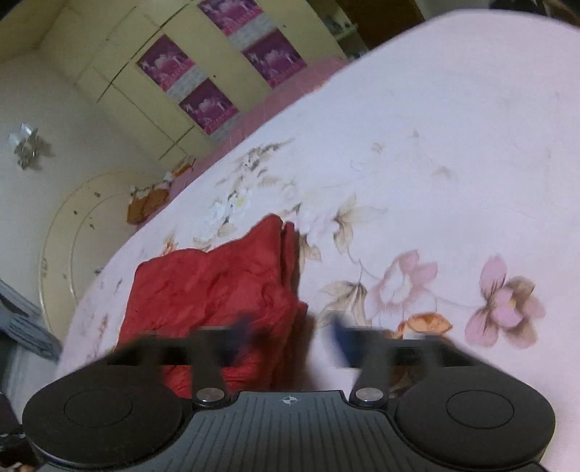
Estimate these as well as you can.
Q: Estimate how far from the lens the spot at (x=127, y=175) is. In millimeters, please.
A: 1858 mm
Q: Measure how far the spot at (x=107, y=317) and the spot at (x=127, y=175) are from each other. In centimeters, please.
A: 181.6 cm
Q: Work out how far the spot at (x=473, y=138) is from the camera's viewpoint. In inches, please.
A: 7.6 in
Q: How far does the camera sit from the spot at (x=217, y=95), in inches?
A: 78.6 in
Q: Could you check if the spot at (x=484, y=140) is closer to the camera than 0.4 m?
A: yes
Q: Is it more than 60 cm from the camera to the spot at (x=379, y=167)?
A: no
